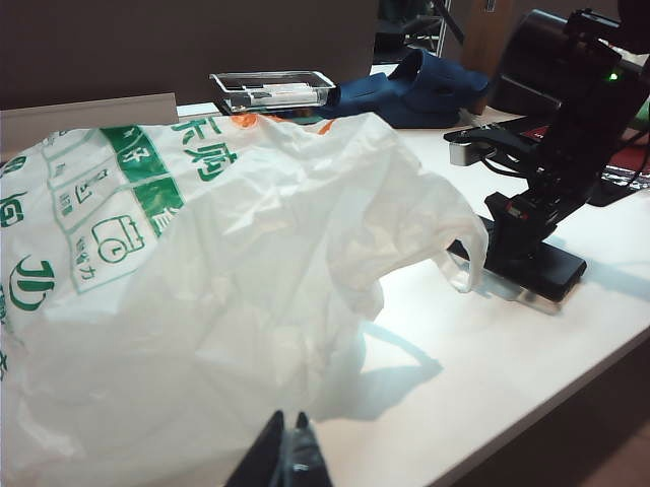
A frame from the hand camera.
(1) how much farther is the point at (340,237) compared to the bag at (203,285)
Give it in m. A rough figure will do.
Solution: 0.04 metres.
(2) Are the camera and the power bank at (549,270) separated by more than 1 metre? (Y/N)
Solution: N.
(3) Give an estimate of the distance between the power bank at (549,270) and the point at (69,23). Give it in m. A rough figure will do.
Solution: 0.68 metres.
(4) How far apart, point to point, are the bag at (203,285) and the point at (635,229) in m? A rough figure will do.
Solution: 0.55 metres.
